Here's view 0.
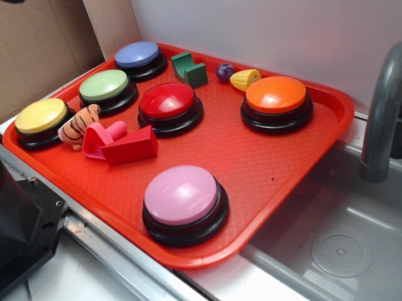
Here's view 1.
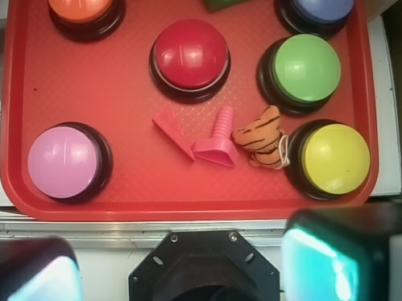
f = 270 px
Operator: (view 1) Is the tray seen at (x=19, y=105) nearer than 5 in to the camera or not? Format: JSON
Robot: {"result": false}
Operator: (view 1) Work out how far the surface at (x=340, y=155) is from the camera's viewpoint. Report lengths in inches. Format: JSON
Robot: {"result_in": 10.6}
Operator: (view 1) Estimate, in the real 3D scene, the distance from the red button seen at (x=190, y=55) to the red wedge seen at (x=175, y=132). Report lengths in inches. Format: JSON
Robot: {"result_in": 3.0}
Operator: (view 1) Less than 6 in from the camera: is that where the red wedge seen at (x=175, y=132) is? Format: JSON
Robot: {"result": false}
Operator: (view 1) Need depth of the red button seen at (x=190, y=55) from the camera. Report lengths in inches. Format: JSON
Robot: {"result_in": 10.2}
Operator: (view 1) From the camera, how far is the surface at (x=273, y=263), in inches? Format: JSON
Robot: {"result_in": 11.1}
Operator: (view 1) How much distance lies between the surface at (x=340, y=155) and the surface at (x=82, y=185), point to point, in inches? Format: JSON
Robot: {"result_in": 10.0}
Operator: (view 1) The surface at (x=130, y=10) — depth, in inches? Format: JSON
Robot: {"result_in": 11.5}
